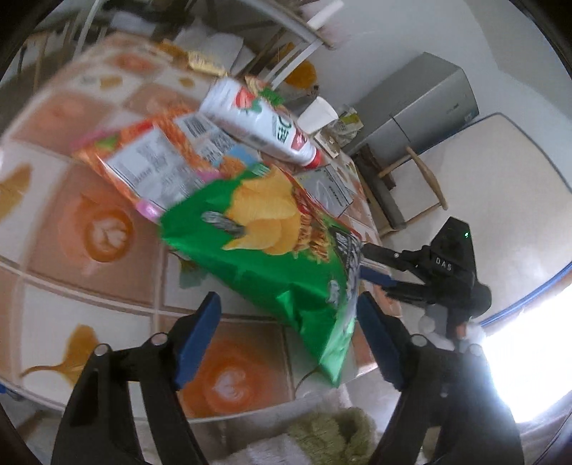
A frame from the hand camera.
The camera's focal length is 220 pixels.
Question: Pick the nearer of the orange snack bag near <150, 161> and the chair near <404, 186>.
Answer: The orange snack bag.

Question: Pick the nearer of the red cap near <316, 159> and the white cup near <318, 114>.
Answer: The red cap.

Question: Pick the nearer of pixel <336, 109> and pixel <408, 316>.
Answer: Pixel <408, 316>.

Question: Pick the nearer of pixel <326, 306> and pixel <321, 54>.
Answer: Pixel <326, 306>.

